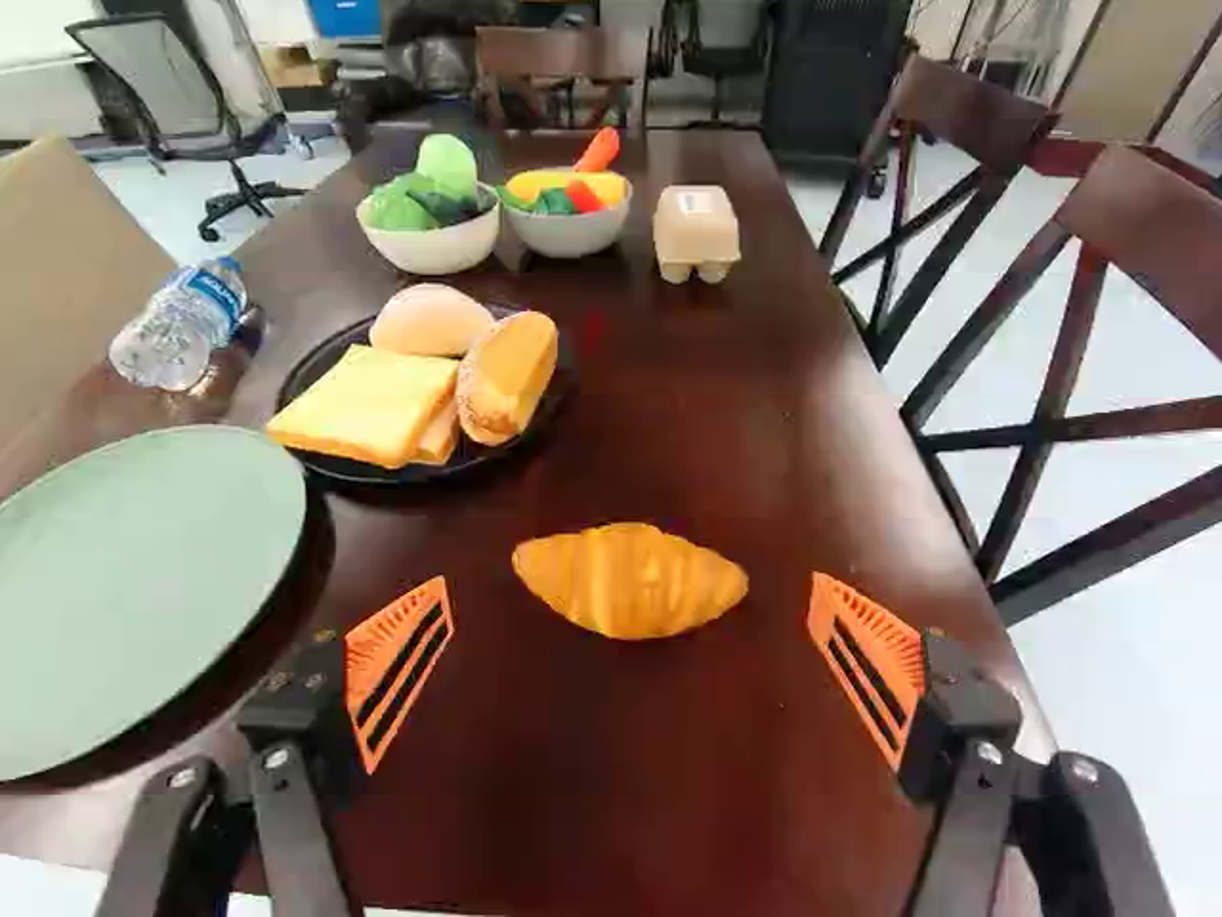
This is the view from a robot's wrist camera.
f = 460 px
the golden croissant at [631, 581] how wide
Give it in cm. 6.4 centimeters
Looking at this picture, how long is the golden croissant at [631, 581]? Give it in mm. 134 millimeters
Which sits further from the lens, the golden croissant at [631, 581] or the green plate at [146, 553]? the green plate
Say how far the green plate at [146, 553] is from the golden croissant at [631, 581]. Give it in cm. 33.4 centimeters
